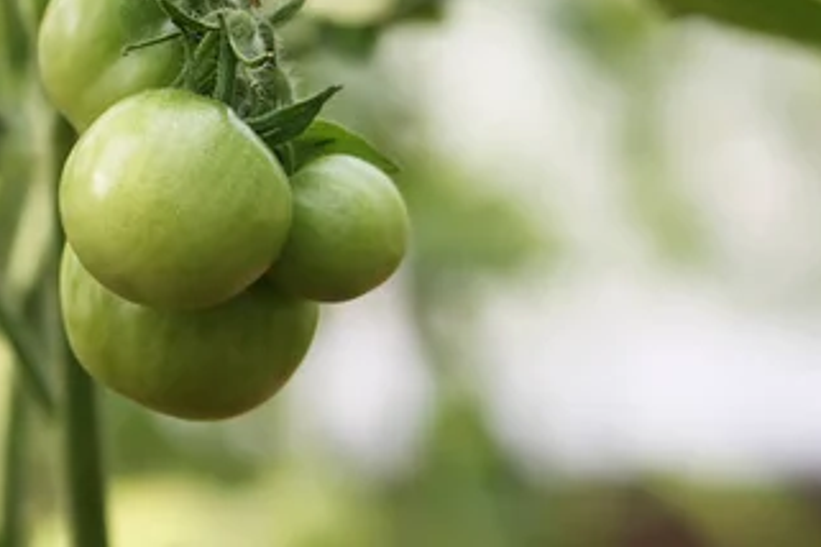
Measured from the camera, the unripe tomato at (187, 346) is 554 millimeters away.
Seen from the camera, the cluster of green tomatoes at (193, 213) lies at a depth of 522 millimeters.
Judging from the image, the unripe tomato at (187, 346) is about 49 millimeters long.
